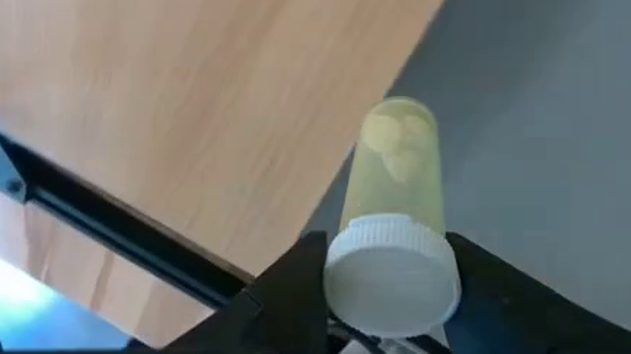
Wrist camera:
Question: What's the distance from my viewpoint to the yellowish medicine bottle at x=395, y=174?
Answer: From where the picture was taken, the yellowish medicine bottle at x=395, y=174 is about 10.6 cm away.

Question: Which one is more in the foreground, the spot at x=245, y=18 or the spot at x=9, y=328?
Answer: Of the spot at x=9, y=328 and the spot at x=245, y=18, the one nearer the lens is the spot at x=245, y=18.

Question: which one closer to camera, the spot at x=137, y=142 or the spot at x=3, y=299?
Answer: Of the spot at x=137, y=142 and the spot at x=3, y=299, the lower depth value goes to the spot at x=137, y=142.

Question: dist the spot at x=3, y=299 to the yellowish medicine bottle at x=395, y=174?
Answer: A straight line from the spot at x=3, y=299 to the yellowish medicine bottle at x=395, y=174 would be 50.2 cm long.

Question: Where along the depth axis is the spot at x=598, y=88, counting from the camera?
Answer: The spot at x=598, y=88 appears at a camera distance of 21.1 cm.

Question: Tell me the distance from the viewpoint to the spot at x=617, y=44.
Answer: The depth of the spot at x=617, y=44 is 19.9 cm.

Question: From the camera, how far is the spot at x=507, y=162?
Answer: From the viewpoint of this photo, the spot at x=507, y=162 is 24.2 cm away.

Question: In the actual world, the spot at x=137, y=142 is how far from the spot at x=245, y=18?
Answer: The real-world distance between the spot at x=137, y=142 and the spot at x=245, y=18 is approximately 9.4 cm.

